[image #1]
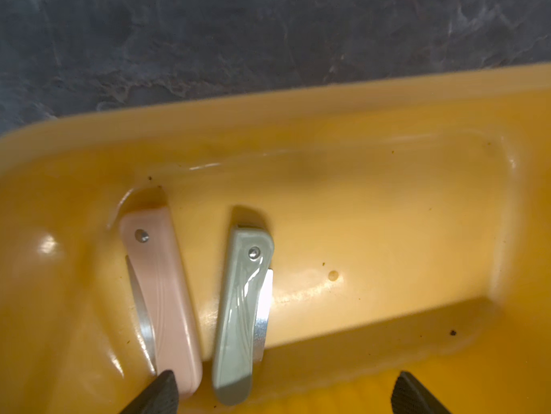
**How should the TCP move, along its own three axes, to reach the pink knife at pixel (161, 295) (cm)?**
Left: 5cm; up: 1cm; forward: 4cm

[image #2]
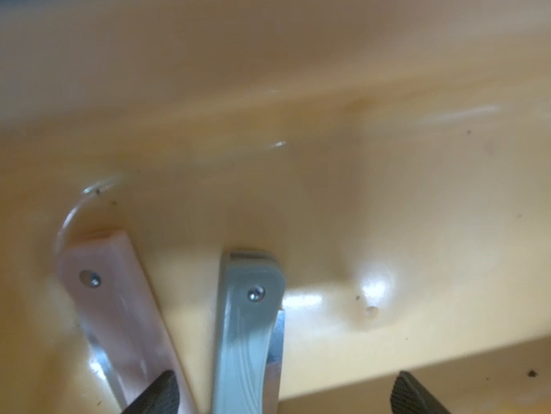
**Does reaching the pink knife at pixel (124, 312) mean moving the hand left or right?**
Left

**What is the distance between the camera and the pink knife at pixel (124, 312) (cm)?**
8cm

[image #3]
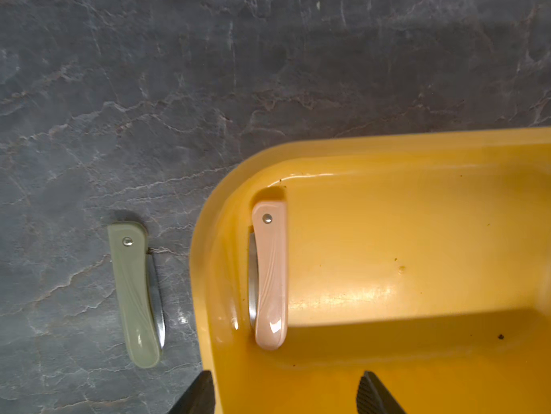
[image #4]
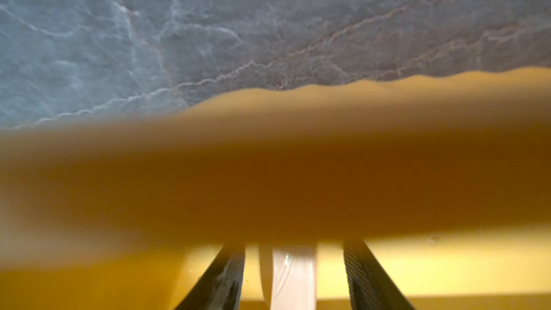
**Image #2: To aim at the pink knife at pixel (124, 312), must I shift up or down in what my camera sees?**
Up

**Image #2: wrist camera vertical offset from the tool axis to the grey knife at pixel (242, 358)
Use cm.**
Up: 1cm

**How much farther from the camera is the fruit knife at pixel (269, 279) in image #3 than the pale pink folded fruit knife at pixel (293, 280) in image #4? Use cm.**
8cm

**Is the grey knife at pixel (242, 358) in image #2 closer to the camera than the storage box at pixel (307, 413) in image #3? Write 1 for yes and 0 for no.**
1

